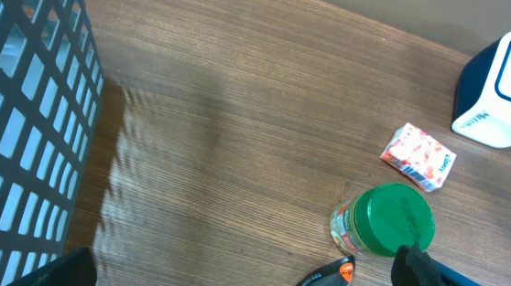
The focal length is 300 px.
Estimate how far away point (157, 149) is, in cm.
34.3
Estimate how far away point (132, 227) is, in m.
0.309
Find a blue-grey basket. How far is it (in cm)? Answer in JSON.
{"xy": [27, 79], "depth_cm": 16.9}
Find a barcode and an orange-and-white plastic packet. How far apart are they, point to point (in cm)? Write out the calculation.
Barcode: at (406, 170), depth ≈ 36.7 cm
Orange-and-white plastic packet: at (414, 153), depth ≈ 36.0 cm
Gap across the image ≈ 2.3 cm
Depth gap = 36.7 − 36.0 = 0.7 cm
Straight-line distance = √(gap across the image² + depth gap²) = √(2.3² + 0.7²) = 2.4 cm
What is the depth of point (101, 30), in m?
0.387
